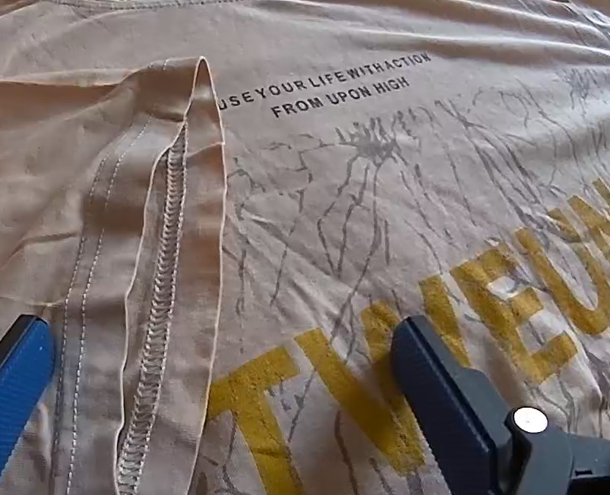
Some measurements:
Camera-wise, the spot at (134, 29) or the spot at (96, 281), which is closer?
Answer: The spot at (96, 281).
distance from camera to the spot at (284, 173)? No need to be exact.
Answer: 14 cm.
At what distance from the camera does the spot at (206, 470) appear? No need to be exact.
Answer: 10 cm.
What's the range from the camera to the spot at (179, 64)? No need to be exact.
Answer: 15 cm.
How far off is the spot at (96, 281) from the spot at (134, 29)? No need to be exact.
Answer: 11 cm.
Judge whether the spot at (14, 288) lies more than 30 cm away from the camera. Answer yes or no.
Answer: No.
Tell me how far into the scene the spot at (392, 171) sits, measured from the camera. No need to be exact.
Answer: 15 cm.
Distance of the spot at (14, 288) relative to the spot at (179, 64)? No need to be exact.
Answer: 9 cm.
